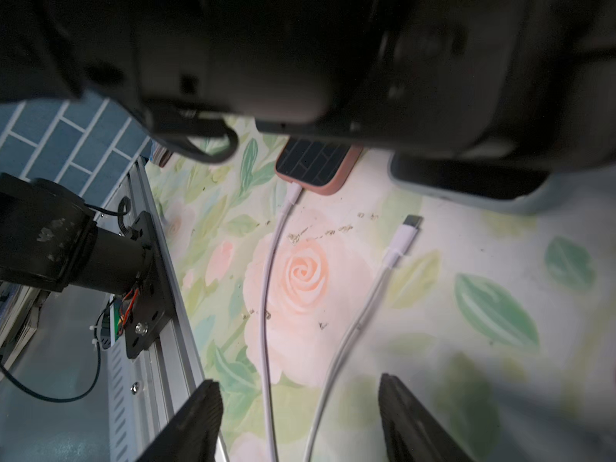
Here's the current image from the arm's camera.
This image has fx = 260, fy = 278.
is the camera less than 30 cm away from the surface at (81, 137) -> no
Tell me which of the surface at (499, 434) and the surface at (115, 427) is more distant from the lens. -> I think the surface at (115, 427).
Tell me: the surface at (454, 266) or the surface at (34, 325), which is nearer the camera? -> The surface at (454, 266) is nearer.
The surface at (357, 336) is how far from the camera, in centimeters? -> Estimated at 14.4 cm.
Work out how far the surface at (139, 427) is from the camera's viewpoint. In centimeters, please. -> I'd estimate 21.2 cm.
